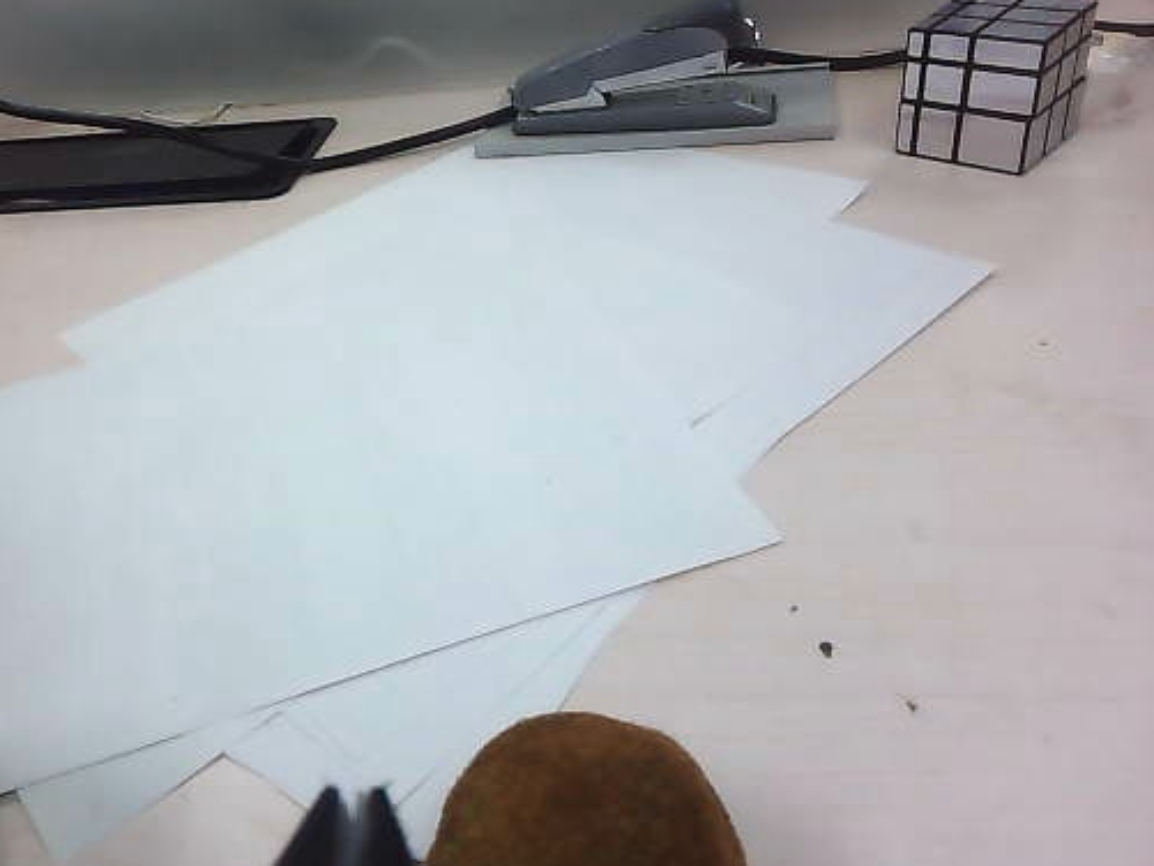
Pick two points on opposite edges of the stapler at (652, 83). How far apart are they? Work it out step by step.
Physical size ≈ 6.4 cm
Edge pixels: (649, 19), (656, 145)
Size in pixels = √((656 − 649)² + (145 − 19)²) = 126 px
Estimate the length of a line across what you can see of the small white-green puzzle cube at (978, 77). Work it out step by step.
Physical size ≈ 7.6 cm
Edge pixels: (906, 69), (1082, 90)
Size in pixels = √((1082 − 906)² + (90 − 69)²) = 177 px
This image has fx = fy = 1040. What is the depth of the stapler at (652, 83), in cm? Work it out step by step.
Depth = focal length × physical size / size in pixels = 1040 × 6.4 / 126 = 52.8 cm
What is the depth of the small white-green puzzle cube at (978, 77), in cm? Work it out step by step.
Depth = focal length × physical size / size in pixels = 1040 × 7.6 / 177 = 44.7 cm
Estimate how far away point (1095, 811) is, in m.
0.219
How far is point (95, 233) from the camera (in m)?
0.555
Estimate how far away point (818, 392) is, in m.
0.347
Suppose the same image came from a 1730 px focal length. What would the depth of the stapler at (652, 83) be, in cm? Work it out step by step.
Depth = focal length × physical size / size in pixels = 1730 × 6.4 / 126 = 87.9 cm
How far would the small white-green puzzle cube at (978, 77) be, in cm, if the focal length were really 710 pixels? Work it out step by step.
Depth = focal length × physical size / size in pixels = 710 × 7.6 / 177 = 30.5 cm
